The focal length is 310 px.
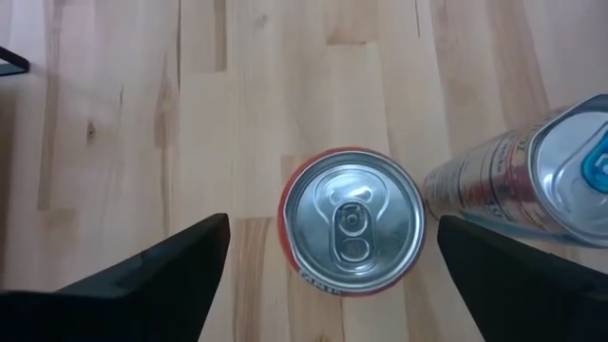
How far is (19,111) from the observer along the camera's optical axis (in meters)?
0.283

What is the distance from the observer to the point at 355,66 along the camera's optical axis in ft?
0.844

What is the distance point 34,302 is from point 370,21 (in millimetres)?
282

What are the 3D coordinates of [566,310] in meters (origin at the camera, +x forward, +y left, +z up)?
(0.060, -0.051, -0.027)

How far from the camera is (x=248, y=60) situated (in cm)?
26.8

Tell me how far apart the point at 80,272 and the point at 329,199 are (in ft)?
0.817

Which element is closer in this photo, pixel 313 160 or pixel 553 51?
pixel 313 160

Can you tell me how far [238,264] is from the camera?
0.793 feet

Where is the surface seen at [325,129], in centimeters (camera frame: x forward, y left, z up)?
(25.2, -1.5, 3.6)

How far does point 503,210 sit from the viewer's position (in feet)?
0.411

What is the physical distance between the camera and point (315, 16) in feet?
0.880

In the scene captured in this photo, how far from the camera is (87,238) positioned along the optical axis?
0.845 ft

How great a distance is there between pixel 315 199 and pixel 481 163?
8.1 centimetres

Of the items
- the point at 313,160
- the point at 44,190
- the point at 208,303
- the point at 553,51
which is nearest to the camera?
the point at 208,303

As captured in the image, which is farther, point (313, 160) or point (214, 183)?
point (214, 183)

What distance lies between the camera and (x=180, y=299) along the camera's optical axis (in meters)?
0.073

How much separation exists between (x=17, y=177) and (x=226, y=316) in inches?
8.96
